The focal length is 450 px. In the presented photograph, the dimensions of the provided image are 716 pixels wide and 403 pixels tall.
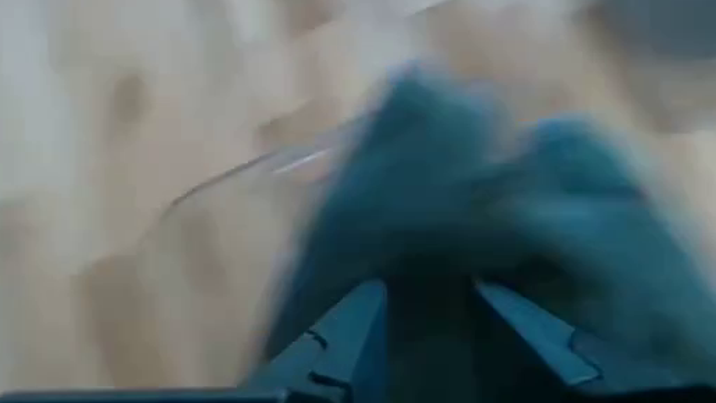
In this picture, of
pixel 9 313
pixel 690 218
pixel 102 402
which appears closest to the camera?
pixel 102 402

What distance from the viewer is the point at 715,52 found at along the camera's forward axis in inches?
10.50

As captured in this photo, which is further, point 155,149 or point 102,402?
point 155,149

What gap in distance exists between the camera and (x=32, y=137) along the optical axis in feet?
1.064

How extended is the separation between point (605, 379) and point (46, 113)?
377mm

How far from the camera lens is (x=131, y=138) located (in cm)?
31.2

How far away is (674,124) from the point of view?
261 millimetres

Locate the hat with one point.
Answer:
(422,184)

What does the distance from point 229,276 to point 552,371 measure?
0.799 ft

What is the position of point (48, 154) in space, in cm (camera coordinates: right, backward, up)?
(-21.0, -31.9, 3.2)

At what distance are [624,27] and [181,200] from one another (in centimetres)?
30.6

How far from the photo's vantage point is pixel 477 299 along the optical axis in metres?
0.093

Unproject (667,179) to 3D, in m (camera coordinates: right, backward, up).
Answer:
(0.184, -0.254, 0.013)

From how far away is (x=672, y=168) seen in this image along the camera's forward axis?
10.03 inches

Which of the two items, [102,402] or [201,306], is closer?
[102,402]

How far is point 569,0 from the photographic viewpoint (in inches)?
11.43

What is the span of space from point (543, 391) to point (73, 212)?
1.061 ft

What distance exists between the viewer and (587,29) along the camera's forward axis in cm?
28.4
